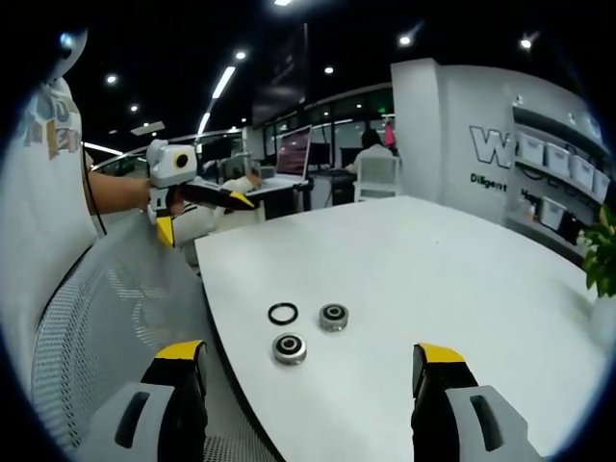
[request] Of the spot at pixel 473,328 and the spot at pixel 360,384, which has the smaller depth?
[reply] The spot at pixel 360,384
[request] how far away is the spot at pixel 335,283 from the camera in this shot
Round it.
[reply] 15 inches
[request] Need the closer of the spot at pixel 463,153 and the spot at pixel 416,140 to the camera.
[reply] The spot at pixel 463,153
[request] Find out if the spot at pixel 344,321 is farther than 6.3 inches from the camera
Answer yes or no.
[reply] Yes
[request] Give the depth of the spot at pixel 229,401 relative to the camera. Round it.
[reply] 7 inches
